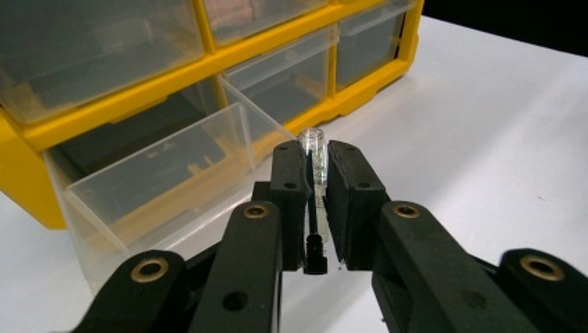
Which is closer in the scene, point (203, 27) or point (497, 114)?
point (203, 27)

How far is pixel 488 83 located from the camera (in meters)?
0.373

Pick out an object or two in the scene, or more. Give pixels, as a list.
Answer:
- pulled-out clear drawer [167, 182]
- small clear vial [315, 147]

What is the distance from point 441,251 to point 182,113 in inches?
8.34

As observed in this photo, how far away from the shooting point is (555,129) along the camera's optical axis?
12.20 inches

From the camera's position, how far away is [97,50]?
0.538ft

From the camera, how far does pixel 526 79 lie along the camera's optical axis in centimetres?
37.4

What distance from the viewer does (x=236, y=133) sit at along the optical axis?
214 millimetres

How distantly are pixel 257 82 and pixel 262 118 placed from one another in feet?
0.232

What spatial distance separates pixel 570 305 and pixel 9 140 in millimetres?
219

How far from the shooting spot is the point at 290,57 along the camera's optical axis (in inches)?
9.59

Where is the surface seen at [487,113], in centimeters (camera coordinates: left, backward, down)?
(-21.6, -33.4, -6.0)

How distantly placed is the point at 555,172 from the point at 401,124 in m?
0.143

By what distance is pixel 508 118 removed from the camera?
326 mm

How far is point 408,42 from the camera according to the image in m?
0.357

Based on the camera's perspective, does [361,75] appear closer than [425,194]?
No

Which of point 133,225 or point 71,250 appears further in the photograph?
point 71,250

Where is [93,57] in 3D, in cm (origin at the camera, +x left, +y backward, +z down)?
(11.0, -16.4, -6.0)
